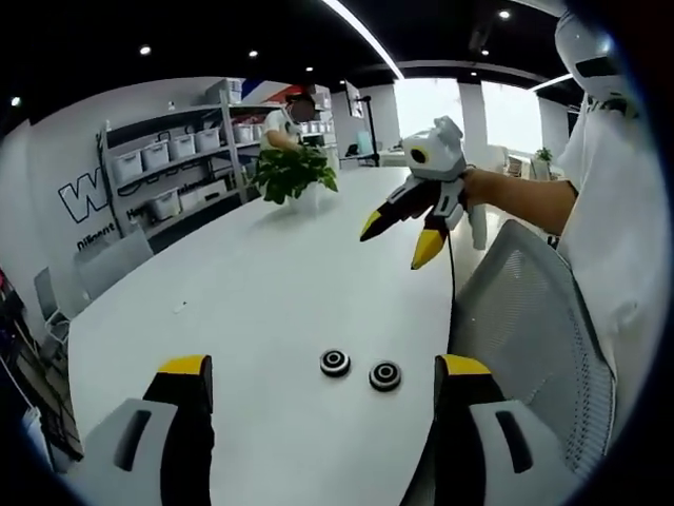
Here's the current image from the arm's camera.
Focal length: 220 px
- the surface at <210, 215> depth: 2.607 meters.
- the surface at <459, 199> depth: 0.243 meters.
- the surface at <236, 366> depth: 0.315 meters.
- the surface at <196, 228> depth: 2.467 meters.
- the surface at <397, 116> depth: 4.717 meters.
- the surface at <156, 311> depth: 0.460 meters.
